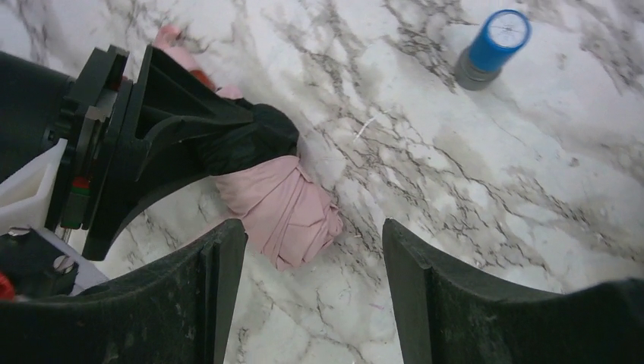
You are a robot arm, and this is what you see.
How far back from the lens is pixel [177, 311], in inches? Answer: 3.2 inches
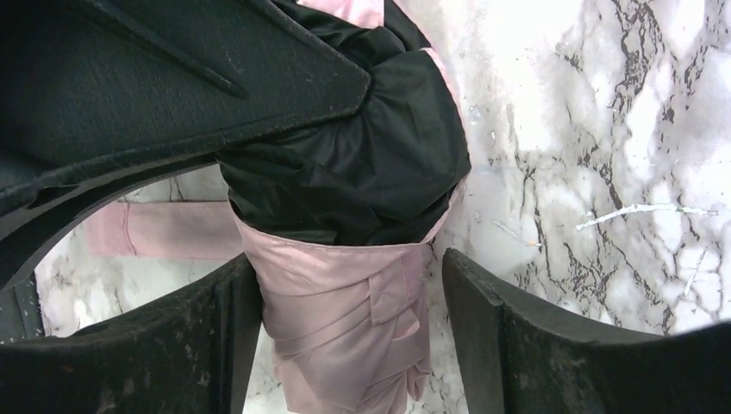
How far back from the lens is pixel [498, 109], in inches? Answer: 5.5 inches
